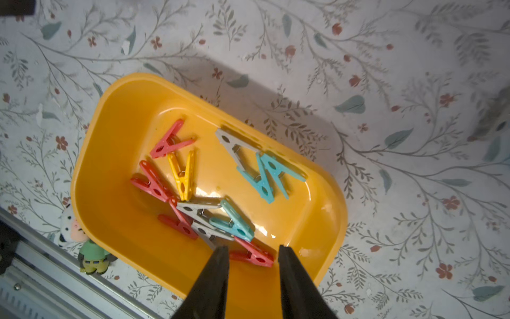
<question>Is the arm lined up on the teal-blue clothespin at (239,229), give or take 4 cm?</question>
<answer>No</answer>
<question>Say how the jaws should travel, in their own frame, to arrive at the pink clothespin at (165,146). (Unit: centimetres) Roughly is fine.</question>
<answer>left by 11; up by 0; forward by 13</answer>
<question>Is the tool tip left of the yellow clothespin at (183,176)?</question>
<answer>No</answer>
<question>whats the distance to the teal clothespin at (261,185) from the gripper fingers
(Unit: centimetres) Roughly is fine. Number only.</question>
<answer>11</answer>
<question>Determine the axial distance between the fingertips and the teal-blue clothespin at (239,229). (Unit: centimetres) Roughly is fine. Number only.</question>
<answer>10</answer>
<question>Would the hand remain short of the yellow clothespin at (183,176) following a 20 cm forward move along its axis?</question>
<answer>No</answer>
